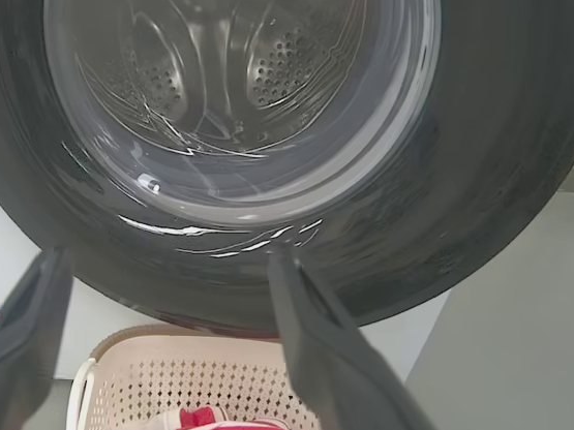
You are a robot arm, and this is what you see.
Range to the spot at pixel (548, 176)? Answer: about 0.455 m
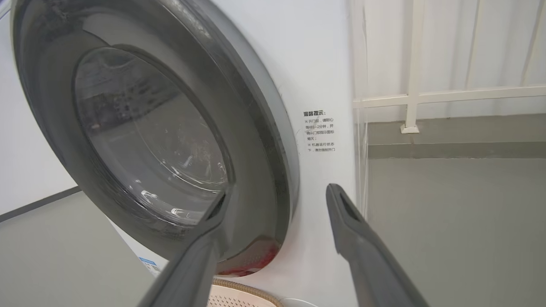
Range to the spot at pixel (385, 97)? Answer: about 1.127 m
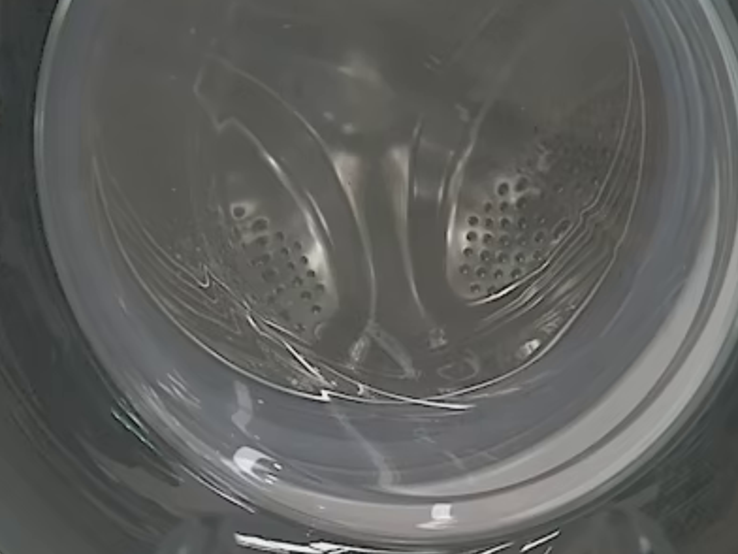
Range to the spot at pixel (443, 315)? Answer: about 0.508 m
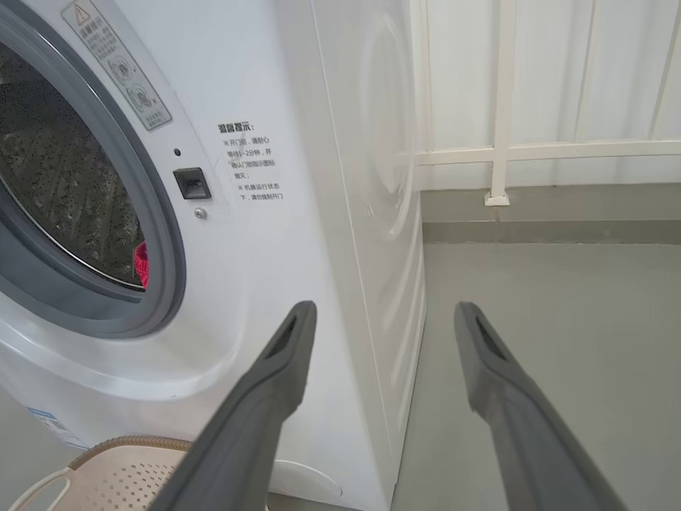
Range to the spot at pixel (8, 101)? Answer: about 0.503 m
